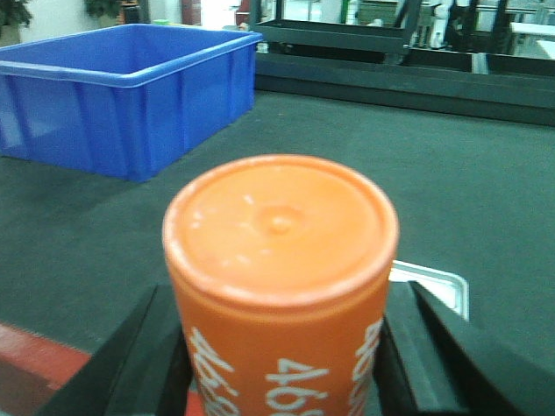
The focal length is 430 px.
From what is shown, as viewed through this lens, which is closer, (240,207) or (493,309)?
(240,207)

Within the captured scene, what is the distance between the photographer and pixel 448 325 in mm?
85

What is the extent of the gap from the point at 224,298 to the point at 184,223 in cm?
1.9

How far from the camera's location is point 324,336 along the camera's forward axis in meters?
0.073

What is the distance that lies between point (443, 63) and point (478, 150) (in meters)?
1.085

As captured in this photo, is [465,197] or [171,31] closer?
[465,197]

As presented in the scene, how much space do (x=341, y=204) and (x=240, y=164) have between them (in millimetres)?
24

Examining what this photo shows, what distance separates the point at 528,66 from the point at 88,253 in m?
1.753

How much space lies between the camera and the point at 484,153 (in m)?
0.820

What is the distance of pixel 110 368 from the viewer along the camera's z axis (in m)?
0.079

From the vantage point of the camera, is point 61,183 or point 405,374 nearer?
point 405,374

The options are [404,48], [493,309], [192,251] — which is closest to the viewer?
[192,251]

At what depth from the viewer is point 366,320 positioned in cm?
7.7

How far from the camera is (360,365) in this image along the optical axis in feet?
0.279

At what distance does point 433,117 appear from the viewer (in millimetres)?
991

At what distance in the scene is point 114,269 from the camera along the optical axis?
506 mm

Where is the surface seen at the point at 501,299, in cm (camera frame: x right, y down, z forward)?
(24.2, 9.8, 47.9)

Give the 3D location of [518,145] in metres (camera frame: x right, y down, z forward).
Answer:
(0.471, -0.122, 0.856)

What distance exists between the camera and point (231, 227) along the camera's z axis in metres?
0.078

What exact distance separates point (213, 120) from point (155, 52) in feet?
0.937

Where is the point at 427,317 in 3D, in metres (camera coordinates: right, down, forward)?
(0.031, 0.023, 0.092)

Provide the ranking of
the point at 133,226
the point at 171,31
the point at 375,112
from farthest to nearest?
the point at 375,112 → the point at 171,31 → the point at 133,226

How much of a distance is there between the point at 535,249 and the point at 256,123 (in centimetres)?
58.3
